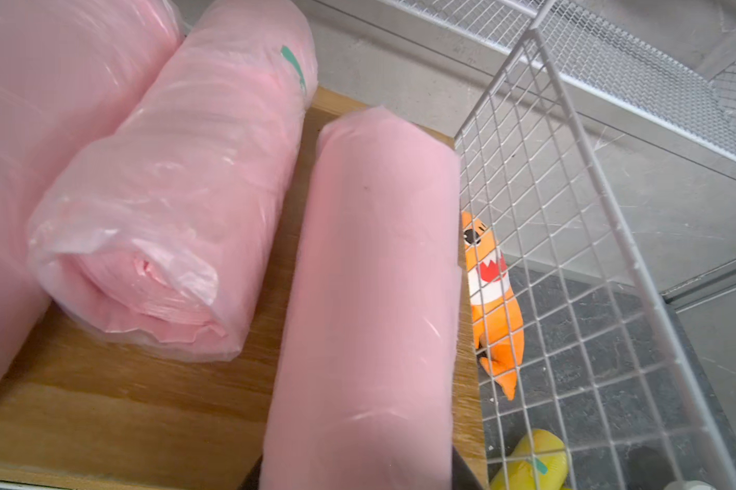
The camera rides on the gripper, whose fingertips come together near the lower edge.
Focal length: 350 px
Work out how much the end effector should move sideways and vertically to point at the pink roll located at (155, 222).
Left 0.045 m, up 0.062 m.
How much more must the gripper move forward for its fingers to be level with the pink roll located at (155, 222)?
0.012 m.
